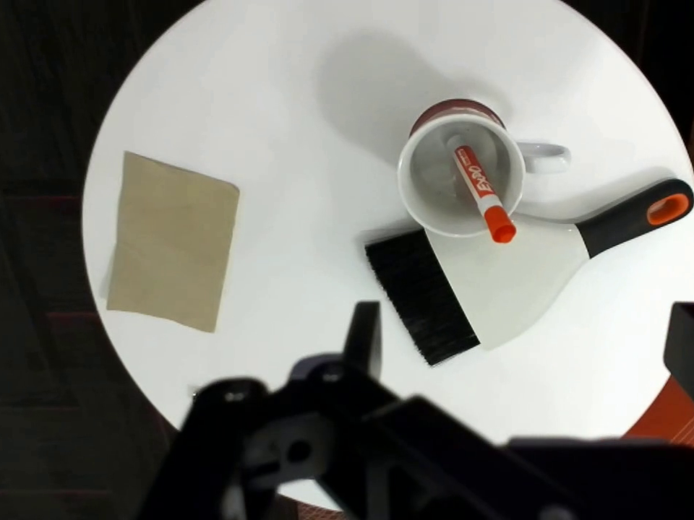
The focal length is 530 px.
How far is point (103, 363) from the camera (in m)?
1.369
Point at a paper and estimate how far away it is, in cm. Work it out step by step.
Position in the image: (176, 221)
Edges: (117, 233), (228, 252)
Size in the image = sqrt((228 - 117)**2 + (252 - 233)**2) = 113 px
Actual size ~ 10.2 cm
Depth = focal length * actual size / size in the image = 530 * 10.2 / 113 = 47.8 cm
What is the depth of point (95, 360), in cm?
136.6
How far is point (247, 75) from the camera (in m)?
0.441
